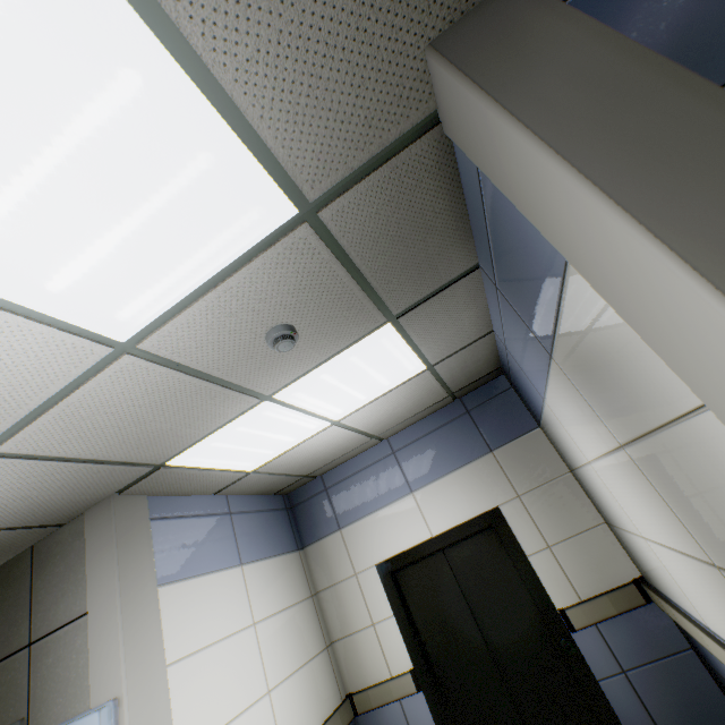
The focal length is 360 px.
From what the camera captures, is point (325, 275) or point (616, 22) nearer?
point (616, 22)

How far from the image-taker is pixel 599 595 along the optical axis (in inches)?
125

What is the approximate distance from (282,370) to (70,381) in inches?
40.3

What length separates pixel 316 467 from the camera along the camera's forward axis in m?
4.25

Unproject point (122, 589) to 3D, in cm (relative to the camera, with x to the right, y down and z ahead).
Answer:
(-162, 153, 245)

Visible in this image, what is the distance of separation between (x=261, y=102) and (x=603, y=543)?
414 centimetres

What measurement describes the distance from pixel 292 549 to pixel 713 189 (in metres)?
4.62

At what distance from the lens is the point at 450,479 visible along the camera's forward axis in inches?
158

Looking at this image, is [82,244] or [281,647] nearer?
[82,244]

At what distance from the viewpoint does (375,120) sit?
1.21 metres

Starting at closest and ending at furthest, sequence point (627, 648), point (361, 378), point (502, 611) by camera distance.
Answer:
point (361, 378) → point (627, 648) → point (502, 611)

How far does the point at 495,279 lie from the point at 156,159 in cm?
162

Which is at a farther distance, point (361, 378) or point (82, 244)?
point (361, 378)

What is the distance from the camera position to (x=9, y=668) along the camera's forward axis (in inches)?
104

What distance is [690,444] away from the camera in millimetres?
1015

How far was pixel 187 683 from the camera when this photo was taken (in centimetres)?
251

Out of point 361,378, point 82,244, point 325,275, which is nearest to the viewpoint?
point 82,244

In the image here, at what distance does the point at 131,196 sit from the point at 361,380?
1.94 m

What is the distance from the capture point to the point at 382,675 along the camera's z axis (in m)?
3.69

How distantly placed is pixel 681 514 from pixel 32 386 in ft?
8.87

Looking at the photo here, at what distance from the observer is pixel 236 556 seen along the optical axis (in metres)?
3.47

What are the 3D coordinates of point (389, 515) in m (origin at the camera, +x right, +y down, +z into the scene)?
(0.30, 1.75, 4.14)

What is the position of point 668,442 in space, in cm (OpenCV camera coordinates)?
(96, 25, 113)
